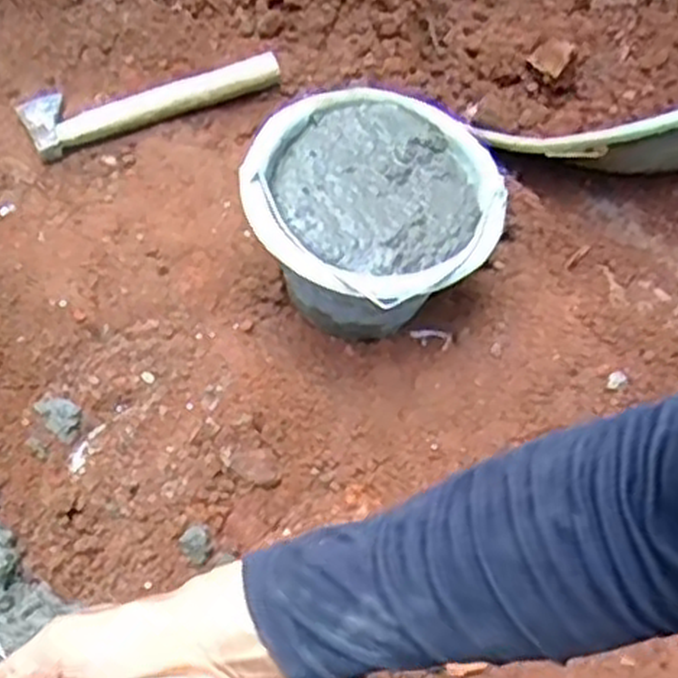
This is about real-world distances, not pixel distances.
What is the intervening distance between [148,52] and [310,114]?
312 mm

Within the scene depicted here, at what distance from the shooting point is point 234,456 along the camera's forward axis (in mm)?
794

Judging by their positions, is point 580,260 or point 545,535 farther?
point 580,260

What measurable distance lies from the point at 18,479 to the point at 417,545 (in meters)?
0.542

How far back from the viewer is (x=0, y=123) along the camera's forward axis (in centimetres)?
106.7

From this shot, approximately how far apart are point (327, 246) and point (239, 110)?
1.208 ft

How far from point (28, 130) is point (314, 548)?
0.809m

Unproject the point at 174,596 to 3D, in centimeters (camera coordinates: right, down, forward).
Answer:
(-8.2, 12.8, 41.9)

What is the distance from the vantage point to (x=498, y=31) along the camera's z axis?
1.238 m

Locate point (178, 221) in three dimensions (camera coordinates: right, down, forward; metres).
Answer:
(-0.184, -0.134, 0.990)

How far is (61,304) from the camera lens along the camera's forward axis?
901 mm

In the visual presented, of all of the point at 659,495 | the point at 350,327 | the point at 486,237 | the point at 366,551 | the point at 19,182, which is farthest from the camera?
the point at 19,182

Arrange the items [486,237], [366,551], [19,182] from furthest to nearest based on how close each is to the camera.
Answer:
1. [19,182]
2. [486,237]
3. [366,551]

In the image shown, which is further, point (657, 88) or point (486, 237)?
point (657, 88)

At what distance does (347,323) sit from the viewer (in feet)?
2.928

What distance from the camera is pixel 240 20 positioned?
1.170 metres

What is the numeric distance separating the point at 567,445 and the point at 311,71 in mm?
867

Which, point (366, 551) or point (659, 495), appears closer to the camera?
point (659, 495)

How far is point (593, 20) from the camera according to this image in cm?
122.9

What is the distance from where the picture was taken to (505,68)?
46.39 inches

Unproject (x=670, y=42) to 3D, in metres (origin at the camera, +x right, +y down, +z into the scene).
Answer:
(0.432, -0.385, 1.152)

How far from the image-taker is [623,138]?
104.9 centimetres

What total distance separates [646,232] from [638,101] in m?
0.168
